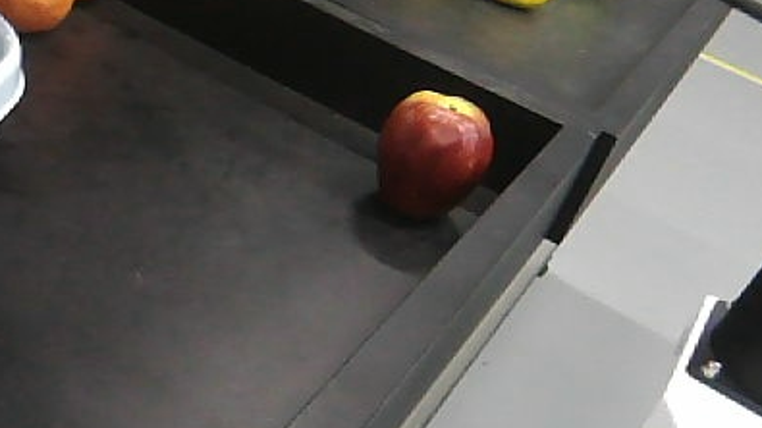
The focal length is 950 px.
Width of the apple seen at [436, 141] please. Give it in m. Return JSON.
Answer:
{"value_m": 0.078}
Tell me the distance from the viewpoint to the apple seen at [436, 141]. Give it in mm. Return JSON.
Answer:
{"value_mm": 633}
